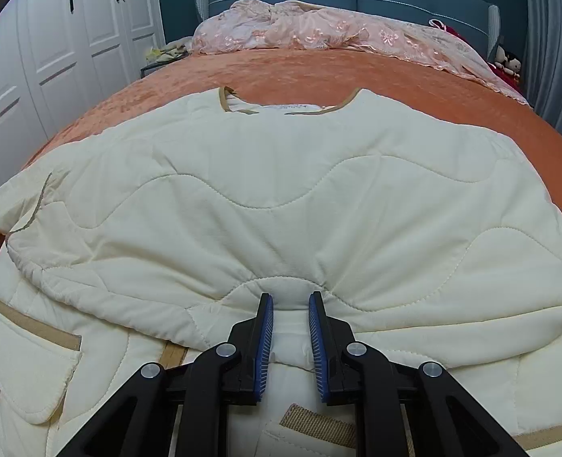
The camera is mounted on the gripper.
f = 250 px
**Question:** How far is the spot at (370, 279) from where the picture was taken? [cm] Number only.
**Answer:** 10.9

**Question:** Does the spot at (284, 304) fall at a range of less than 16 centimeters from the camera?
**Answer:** yes

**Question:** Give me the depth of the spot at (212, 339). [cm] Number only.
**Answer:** 9.6

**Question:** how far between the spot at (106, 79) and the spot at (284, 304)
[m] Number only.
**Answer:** 1.715

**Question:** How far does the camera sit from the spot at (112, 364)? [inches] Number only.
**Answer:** 3.3

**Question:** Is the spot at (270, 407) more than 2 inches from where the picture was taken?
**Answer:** yes

